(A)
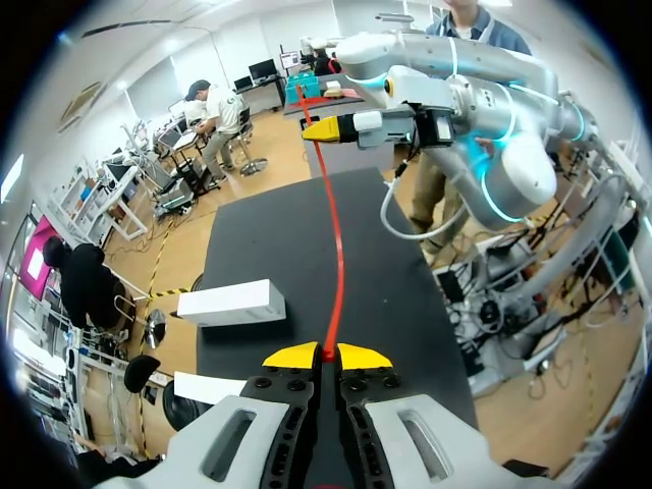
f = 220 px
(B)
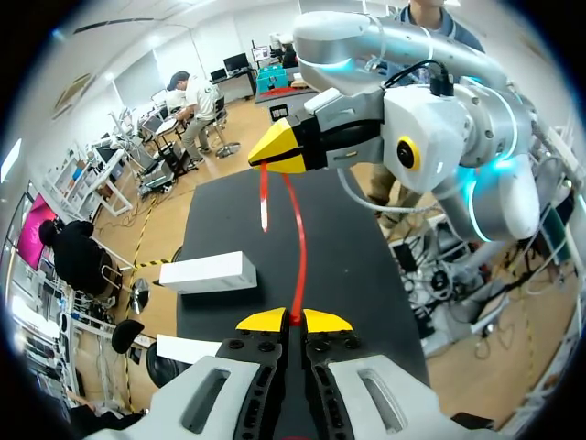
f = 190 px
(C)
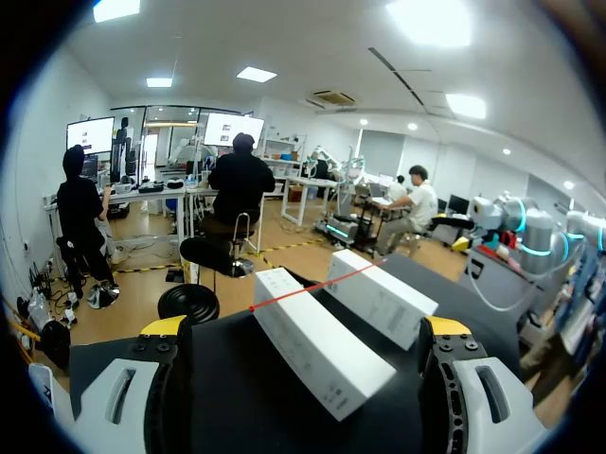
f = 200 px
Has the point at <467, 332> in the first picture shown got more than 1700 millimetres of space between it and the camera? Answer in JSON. {"estimate": false}
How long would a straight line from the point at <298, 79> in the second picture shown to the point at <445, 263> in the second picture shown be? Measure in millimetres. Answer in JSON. {"estimate_mm": 1928}
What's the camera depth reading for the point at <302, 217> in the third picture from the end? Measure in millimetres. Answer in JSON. {"estimate_mm": 708}
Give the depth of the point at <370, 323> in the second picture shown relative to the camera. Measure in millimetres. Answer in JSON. {"estimate_mm": 420}
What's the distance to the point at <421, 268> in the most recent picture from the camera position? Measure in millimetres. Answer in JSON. {"estimate_mm": 764}
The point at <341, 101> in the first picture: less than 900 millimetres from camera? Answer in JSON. {"estimate": false}
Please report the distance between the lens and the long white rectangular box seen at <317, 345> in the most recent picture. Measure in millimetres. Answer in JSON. {"estimate_mm": 226}
